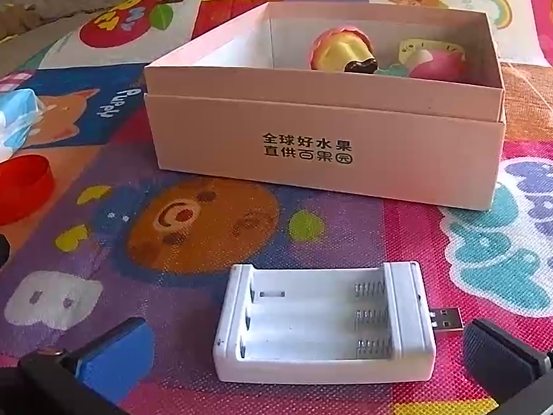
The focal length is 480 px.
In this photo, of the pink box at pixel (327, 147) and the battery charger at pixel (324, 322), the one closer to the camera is the battery charger.
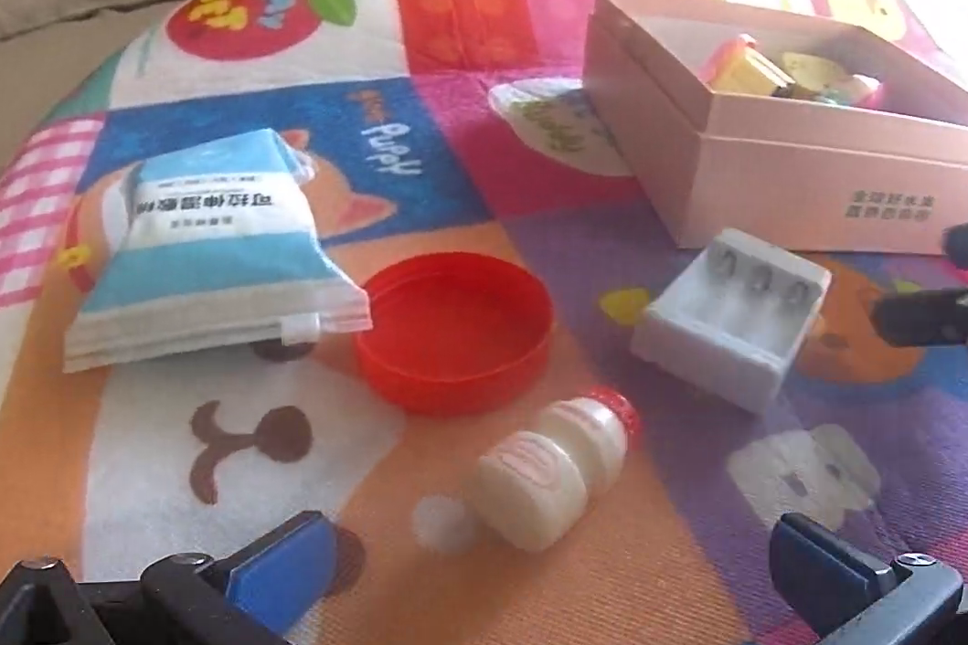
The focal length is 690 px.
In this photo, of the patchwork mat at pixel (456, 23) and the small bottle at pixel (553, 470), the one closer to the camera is the small bottle.
